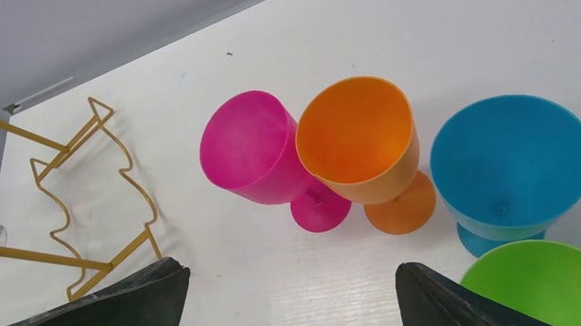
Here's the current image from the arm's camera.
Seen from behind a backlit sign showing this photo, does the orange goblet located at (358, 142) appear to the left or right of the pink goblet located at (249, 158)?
Left.
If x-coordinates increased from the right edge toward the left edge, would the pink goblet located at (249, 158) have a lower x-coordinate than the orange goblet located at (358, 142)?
No.
